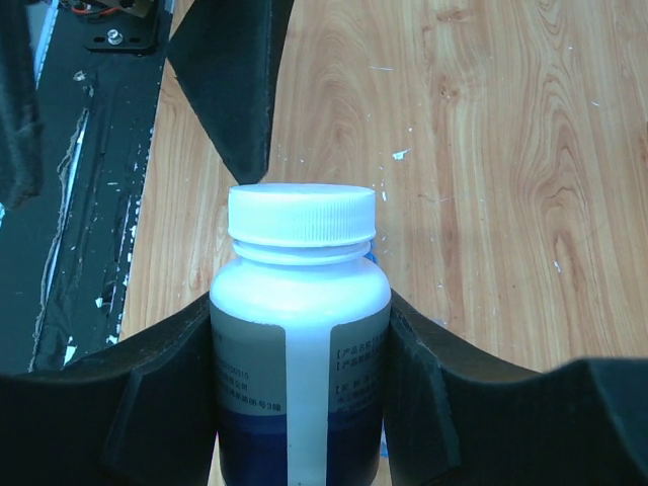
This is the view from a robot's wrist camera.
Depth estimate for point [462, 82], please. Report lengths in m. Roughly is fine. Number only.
0.37
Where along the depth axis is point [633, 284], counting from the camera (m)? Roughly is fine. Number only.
0.31
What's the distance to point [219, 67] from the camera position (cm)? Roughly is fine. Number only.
15
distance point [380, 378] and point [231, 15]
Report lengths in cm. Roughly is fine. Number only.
14
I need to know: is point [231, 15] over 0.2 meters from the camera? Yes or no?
no
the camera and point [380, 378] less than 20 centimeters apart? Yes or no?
yes
